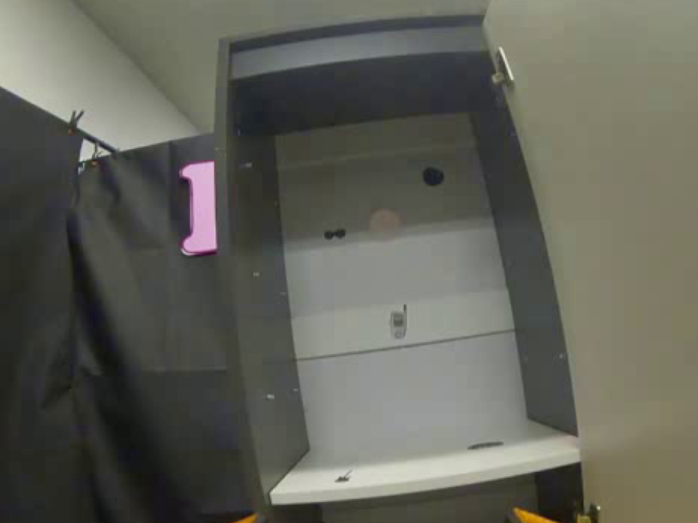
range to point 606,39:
33.7 centimetres
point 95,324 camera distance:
102.6 centimetres
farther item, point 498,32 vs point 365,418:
Point 365,418
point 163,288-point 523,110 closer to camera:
Point 523,110
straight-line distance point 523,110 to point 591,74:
16.1 centimetres
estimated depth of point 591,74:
37.2 centimetres
